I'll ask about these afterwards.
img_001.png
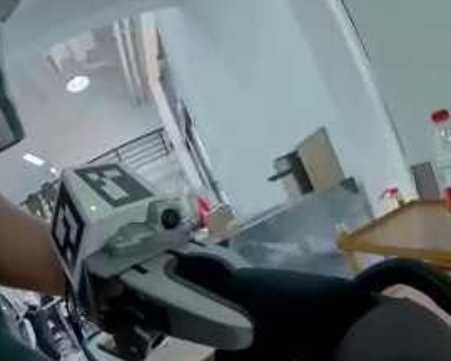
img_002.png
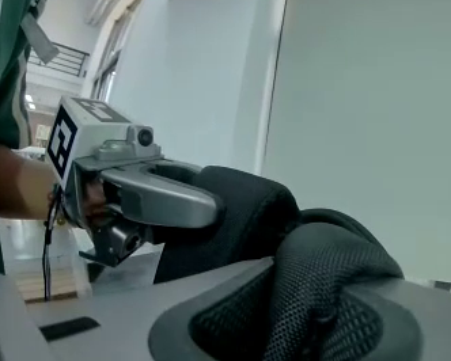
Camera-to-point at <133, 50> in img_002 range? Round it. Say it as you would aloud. two hundred thirty-one centimetres
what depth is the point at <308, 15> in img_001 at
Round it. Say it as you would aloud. ninety-three centimetres
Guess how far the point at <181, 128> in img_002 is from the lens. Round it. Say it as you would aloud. one hundred thirty-five centimetres
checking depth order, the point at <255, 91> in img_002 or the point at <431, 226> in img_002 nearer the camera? the point at <431, 226> in img_002
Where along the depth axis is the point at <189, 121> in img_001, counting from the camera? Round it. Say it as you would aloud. five hundred sixty-two centimetres
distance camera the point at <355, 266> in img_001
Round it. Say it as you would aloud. sixty centimetres
